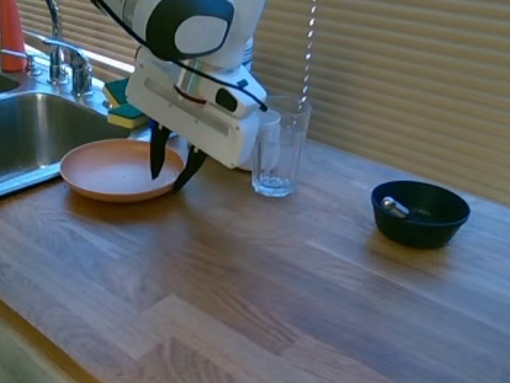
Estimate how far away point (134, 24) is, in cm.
61.2
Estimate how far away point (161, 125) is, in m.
0.808
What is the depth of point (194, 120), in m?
0.761
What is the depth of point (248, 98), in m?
0.705
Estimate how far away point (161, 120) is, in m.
0.795
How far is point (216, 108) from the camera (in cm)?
72.1
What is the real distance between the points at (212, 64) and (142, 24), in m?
0.119
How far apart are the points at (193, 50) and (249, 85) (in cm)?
12.5
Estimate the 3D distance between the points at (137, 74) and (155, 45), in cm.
17.9
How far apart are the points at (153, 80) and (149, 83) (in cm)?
0.9
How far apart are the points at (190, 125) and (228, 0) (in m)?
0.188
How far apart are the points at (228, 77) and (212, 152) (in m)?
0.104
